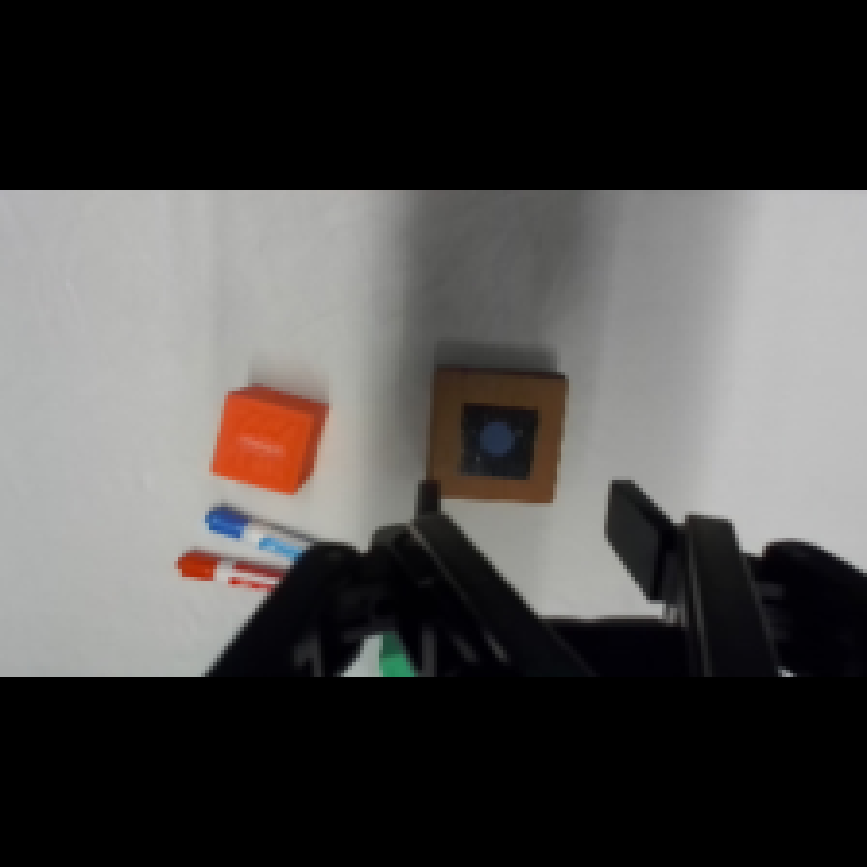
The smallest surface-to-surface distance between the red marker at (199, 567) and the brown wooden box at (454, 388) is 14.2 cm.
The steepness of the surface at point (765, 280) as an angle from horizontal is 0 deg.
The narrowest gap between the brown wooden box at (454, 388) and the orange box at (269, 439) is 7.1 cm.
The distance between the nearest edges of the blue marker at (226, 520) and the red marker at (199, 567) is 1.2 cm.
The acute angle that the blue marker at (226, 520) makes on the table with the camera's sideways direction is 24 deg.
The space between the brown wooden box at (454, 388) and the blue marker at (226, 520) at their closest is 11.2 cm.
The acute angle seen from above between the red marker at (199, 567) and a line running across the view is 15 deg.
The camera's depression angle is 80 deg.
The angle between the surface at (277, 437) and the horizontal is 1 deg.
